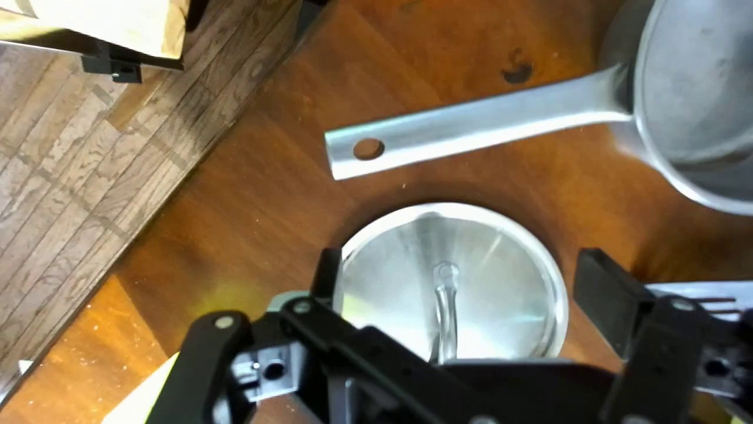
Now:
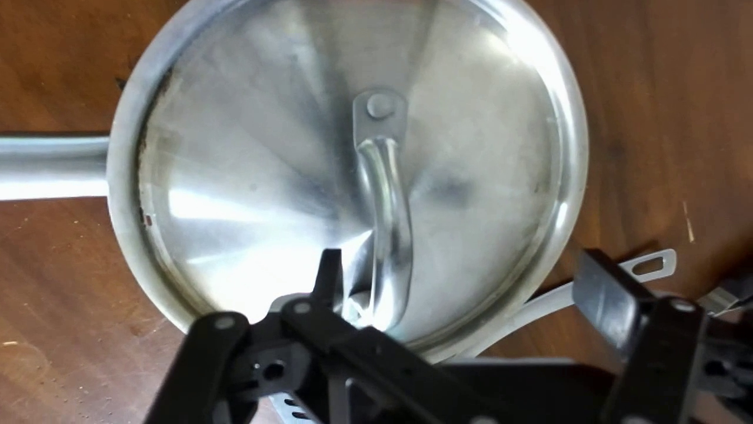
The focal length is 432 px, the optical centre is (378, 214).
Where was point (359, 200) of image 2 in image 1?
out of view
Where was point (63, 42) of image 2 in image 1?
[465, 54]
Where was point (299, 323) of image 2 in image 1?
on the gripper
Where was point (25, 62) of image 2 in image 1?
[441, 78]
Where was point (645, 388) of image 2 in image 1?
on the gripper
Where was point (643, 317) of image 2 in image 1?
on the gripper
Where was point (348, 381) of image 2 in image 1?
on the gripper
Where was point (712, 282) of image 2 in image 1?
out of view
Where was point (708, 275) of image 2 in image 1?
out of view
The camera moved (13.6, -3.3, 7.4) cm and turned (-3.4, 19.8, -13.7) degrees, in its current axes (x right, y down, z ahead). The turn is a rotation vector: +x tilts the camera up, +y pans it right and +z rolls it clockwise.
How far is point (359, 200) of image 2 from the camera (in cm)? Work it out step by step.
In image 1: out of view, so can't triangulate
Depth by eye ≈ 17.4 cm
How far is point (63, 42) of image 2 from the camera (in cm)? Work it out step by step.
In image 1: (465, 54)
Lens distortion: small
With the camera's turn undone = (465, 54) rotated by (3.4, -19.8, 13.7) degrees = (354, 36)
Disparity in x = 354 - 63 = 291 px
Pixels from centre = 354 - 378 = -24 px
Depth = (focal length × move right - pixels from centre × move ahead) / disparity = (432 × 13.6 - (-24) × 7.4) / 291 = (5875.2 - (-177.6)) / 291 = 6052.8 / 291 = 20.8 cm
